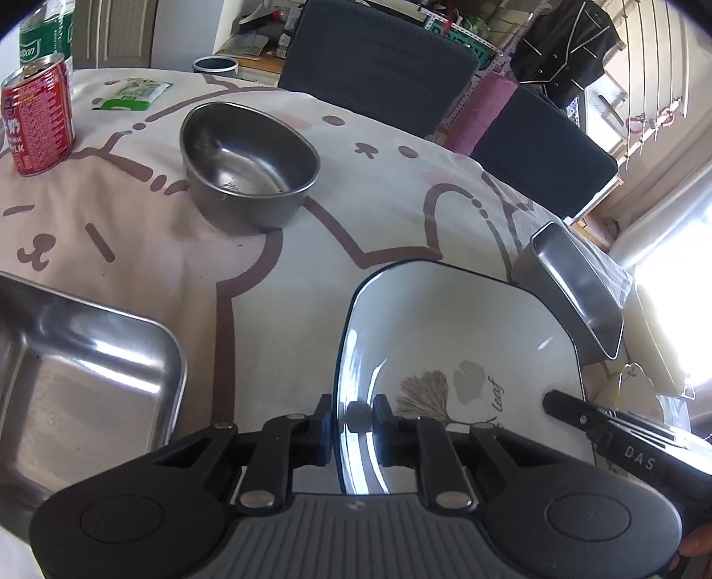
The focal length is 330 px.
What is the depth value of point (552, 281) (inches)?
about 9.8 in
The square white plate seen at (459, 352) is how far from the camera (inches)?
about 7.5 in
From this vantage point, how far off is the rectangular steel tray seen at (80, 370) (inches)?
about 5.1 in
